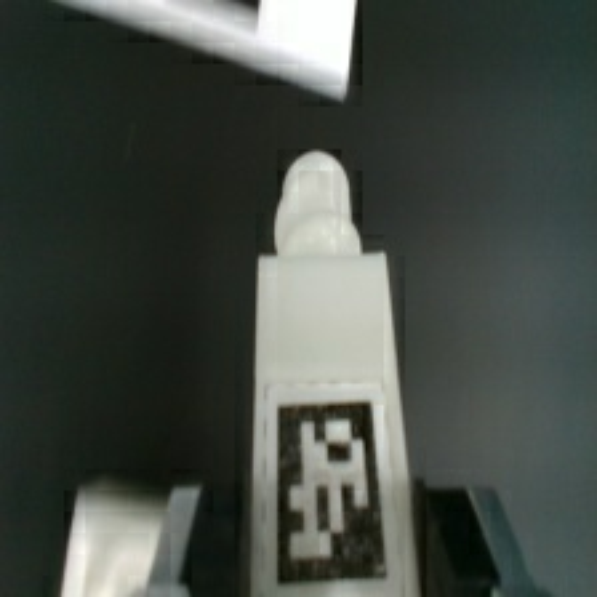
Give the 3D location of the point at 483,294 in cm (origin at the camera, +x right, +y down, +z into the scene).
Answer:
(9.2, 0.0, 21.5)

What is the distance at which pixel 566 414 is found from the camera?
0.214 metres

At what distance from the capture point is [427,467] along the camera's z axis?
20.4 cm

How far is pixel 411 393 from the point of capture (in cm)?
20.7

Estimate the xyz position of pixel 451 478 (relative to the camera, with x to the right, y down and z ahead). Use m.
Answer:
(0.072, 0.050, 0.205)

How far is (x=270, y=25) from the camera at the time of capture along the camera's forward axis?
21.6 centimetres

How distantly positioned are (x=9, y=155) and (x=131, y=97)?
0.059 m

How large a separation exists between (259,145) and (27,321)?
0.119 metres

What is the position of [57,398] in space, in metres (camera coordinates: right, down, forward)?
(-0.113, 0.027, 0.195)

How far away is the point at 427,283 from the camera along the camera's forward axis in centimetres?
21.3

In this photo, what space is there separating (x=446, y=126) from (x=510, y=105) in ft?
0.123

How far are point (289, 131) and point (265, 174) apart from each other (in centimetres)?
1.8

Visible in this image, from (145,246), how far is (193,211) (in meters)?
0.025

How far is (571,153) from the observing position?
9.00 inches

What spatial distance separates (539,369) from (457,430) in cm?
4.8

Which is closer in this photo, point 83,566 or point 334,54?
point 83,566

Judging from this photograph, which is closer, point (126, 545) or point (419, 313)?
point (126, 545)

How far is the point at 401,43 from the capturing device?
0.225 meters

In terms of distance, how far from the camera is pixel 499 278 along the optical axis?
0.711 feet

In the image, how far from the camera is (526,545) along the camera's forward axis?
205mm

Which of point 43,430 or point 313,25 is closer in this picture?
point 43,430
